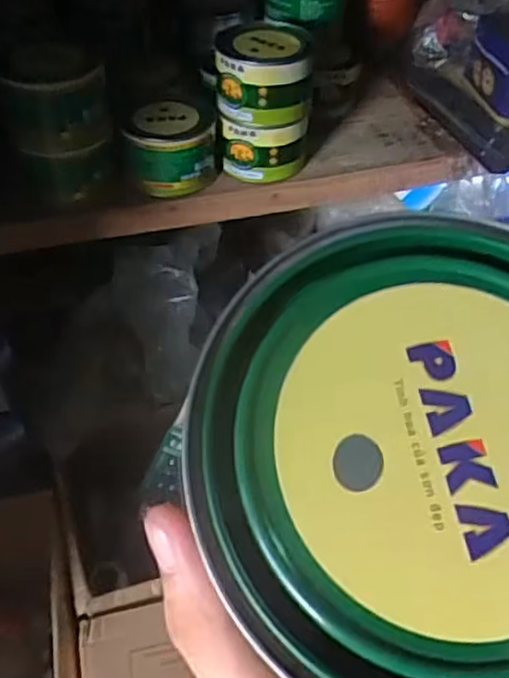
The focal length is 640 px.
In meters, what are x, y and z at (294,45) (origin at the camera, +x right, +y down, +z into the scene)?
(0.042, -0.306, 0.638)

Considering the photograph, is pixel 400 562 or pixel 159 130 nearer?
pixel 400 562

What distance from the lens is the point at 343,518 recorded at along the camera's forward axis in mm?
128

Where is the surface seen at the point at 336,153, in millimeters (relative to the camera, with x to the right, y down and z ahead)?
(98, -219, 737)

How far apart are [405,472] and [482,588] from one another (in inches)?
0.95

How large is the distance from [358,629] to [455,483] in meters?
0.033

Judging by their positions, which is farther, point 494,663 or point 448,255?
point 448,255

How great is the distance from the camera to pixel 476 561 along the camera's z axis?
0.126 meters

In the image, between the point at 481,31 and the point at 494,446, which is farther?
the point at 481,31

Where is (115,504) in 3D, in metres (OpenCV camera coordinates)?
(-0.198, 0.234, 0.941)

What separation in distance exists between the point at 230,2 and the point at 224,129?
324 millimetres

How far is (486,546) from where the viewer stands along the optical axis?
0.127 metres

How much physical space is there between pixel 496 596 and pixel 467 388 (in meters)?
0.039

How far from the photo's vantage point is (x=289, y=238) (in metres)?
1.106

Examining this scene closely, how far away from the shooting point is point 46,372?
85.0 centimetres

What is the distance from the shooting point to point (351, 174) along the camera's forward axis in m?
0.732

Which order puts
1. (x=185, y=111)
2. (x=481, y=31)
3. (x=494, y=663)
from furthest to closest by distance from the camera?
(x=481, y=31)
(x=185, y=111)
(x=494, y=663)

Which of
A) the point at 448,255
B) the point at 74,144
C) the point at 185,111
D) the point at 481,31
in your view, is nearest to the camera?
the point at 448,255

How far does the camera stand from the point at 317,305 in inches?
5.62

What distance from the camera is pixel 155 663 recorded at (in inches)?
27.72

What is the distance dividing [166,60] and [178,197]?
0.228 m

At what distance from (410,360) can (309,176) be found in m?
0.610

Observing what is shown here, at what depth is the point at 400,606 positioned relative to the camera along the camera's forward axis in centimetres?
12.3
